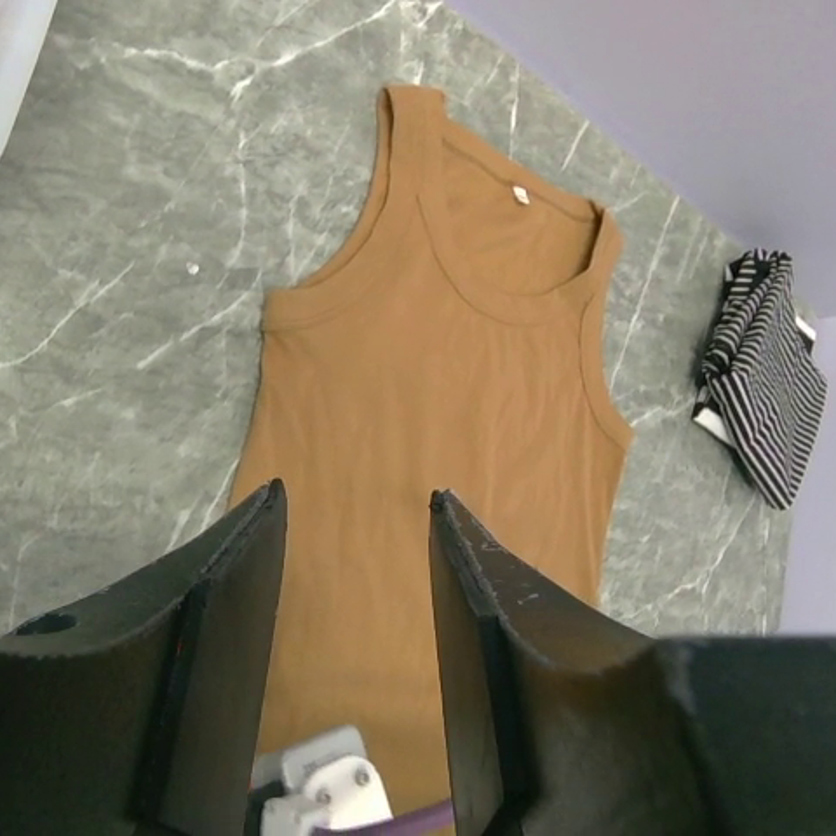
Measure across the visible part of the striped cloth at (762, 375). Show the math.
Real size ≈ 25.7 cm
Edges: (731, 265), (796, 491)
Size in pixels = √((796 − 731)² + (491 − 265)²) = 235 px
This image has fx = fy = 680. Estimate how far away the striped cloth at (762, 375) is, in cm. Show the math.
Distance = focal length × real size ÷ size in pixels = 680 × 25.7 ÷ 235 = 74.4 cm
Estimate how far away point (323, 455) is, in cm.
44.2
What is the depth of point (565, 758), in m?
0.051
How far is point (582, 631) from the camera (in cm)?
7.6
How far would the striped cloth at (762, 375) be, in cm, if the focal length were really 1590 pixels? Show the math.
Distance = focal length × real size ÷ size in pixels = 1590 × 25.7 ÷ 235 = 173.9 cm
